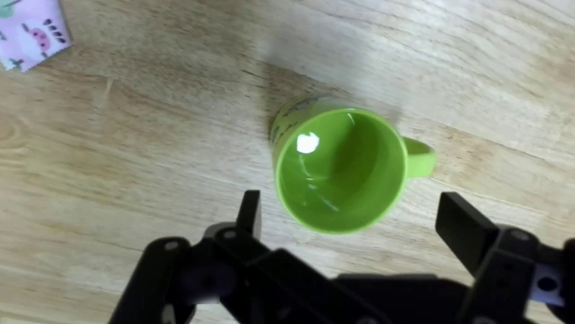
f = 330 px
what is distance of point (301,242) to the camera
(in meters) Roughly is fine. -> 0.33 meters
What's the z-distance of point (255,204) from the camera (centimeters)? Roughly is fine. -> 14 centimeters
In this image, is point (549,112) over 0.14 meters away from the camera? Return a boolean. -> true
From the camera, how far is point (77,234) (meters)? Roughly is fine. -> 0.30 meters
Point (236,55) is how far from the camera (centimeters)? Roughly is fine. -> 27 centimeters
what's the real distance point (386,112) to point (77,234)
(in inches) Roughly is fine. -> 12 inches
